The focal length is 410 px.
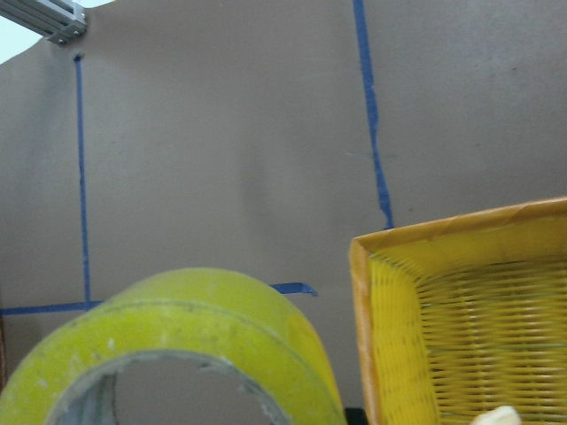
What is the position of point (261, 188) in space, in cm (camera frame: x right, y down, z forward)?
(-2.4, -2.4, 42.4)

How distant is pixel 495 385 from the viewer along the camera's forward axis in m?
0.300

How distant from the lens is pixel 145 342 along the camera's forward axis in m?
0.098

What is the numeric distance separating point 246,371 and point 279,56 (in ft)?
1.269

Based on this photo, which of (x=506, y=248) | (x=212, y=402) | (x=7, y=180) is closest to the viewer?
(x=506, y=248)

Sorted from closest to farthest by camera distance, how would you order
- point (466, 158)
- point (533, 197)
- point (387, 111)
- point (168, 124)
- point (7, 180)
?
point (533, 197), point (466, 158), point (387, 111), point (168, 124), point (7, 180)

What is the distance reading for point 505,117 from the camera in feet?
1.069

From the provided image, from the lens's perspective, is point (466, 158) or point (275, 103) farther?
point (275, 103)

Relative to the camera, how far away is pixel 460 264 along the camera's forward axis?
0.312 metres

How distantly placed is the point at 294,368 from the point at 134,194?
45.0 cm

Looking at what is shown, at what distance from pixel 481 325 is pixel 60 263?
0.519 meters

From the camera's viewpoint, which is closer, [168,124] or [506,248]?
[506,248]

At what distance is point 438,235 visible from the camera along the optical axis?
278 millimetres

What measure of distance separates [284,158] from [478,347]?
238 mm

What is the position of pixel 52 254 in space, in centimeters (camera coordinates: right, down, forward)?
(-32.2, 6.0, 56.9)

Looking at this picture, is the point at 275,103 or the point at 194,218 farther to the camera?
the point at 194,218

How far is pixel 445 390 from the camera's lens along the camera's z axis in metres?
0.314

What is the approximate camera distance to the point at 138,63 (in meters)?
0.526

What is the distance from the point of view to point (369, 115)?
1.240ft

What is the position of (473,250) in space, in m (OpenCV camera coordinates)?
(0.135, 0.028, 0.292)

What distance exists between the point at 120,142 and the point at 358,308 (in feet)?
1.263

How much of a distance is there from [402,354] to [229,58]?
0.352 metres

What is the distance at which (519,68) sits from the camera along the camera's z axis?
32.5 cm
